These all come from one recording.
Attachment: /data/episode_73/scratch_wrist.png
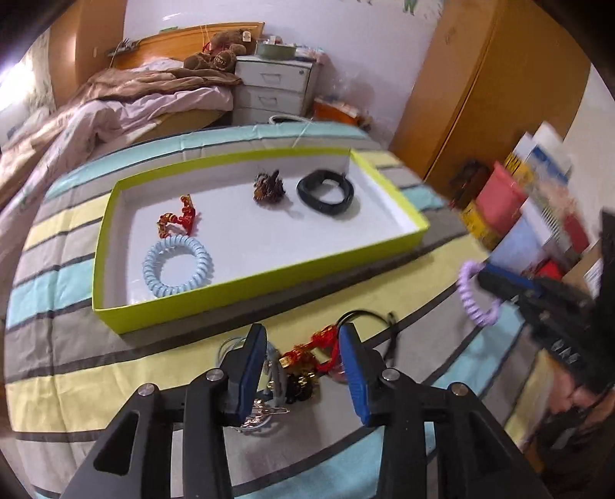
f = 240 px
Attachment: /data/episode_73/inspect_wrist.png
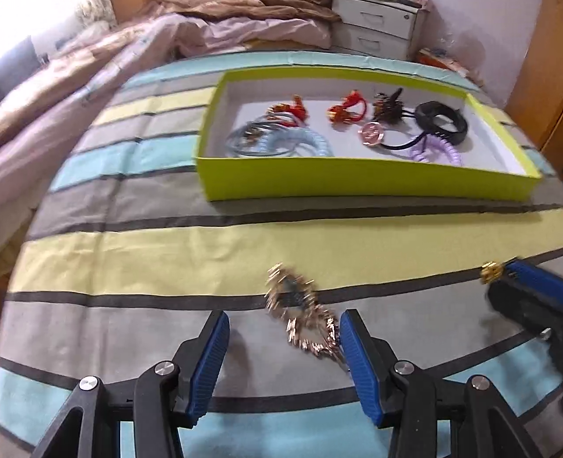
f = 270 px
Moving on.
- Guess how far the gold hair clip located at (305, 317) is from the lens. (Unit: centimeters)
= 12.7
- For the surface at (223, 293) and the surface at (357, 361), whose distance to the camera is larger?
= surface at (223, 293)
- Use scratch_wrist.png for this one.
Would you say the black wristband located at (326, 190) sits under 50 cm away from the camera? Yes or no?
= Yes.
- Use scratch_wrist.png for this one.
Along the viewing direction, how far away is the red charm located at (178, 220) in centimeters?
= 17.4
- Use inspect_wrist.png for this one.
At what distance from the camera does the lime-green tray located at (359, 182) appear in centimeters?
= 16.0
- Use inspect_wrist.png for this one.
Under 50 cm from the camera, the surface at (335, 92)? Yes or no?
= Yes.
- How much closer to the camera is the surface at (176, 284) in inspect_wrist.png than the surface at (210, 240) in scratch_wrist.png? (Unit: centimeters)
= 4.8
